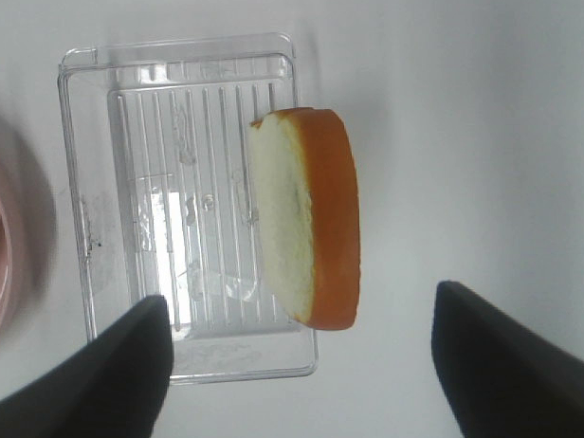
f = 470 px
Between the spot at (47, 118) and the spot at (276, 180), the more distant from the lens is the spot at (47, 118).
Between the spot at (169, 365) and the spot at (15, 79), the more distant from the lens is the spot at (15, 79).
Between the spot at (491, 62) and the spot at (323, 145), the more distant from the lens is the spot at (491, 62).
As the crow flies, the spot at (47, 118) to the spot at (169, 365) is 25.5 cm.
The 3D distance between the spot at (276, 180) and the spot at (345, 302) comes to 7.6 cm.
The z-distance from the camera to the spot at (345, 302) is 19.0 cm.
